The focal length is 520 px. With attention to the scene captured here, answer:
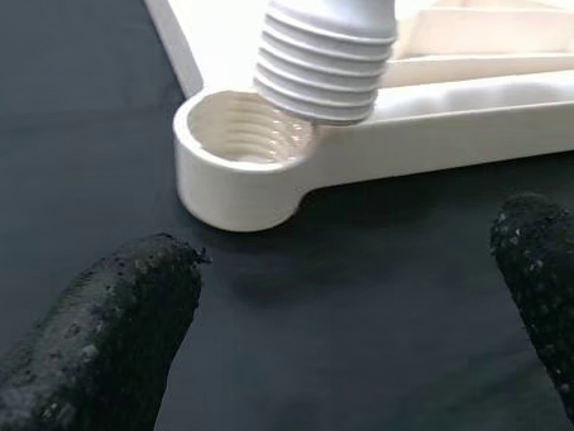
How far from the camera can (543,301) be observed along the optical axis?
0.080 m

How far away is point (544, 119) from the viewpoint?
0.248m

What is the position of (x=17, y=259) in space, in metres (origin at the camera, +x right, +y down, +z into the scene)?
(-0.093, 0.015, 0.183)

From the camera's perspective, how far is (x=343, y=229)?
0.704 ft

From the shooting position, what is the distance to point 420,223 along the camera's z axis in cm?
22.4

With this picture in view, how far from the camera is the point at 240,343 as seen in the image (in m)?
0.171

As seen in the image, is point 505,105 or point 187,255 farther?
point 505,105

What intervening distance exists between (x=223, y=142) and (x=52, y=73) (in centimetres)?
11.2

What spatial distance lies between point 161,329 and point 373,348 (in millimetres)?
110

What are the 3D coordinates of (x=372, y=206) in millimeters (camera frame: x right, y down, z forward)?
(38, -4, 227)

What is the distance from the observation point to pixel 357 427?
0.157 metres

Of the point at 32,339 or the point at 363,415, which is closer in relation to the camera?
the point at 32,339

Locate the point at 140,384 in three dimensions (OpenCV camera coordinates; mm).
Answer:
(-21, 24, 74)

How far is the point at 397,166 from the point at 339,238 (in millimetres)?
48

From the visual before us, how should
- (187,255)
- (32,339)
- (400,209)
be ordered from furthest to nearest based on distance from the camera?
(400,209), (187,255), (32,339)

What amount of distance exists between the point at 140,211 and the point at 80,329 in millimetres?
145

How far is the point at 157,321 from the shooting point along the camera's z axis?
81 mm

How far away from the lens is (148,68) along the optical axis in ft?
0.930

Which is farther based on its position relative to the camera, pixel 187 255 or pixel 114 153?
pixel 114 153

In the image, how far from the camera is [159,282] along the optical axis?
8.4 cm

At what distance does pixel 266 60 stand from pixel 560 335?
4.64 inches

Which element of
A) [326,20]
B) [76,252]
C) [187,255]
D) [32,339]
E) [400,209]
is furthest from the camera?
[400,209]
